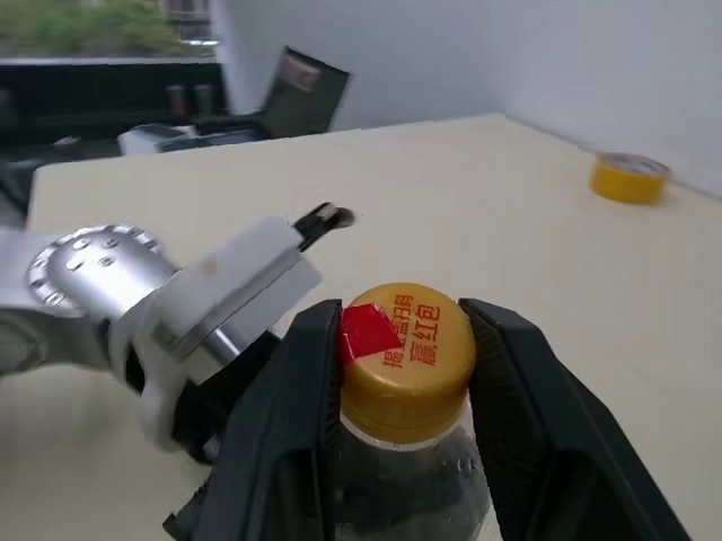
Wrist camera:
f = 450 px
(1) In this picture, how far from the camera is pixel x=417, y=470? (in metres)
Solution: ~0.096 m
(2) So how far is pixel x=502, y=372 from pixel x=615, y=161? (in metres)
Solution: ~0.602 m
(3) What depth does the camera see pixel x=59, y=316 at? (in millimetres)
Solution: ~180 mm
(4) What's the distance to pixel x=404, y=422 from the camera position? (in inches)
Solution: ~3.2 in
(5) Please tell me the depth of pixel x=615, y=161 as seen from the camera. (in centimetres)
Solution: ~56.6 cm
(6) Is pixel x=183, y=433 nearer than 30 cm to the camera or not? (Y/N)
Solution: Y
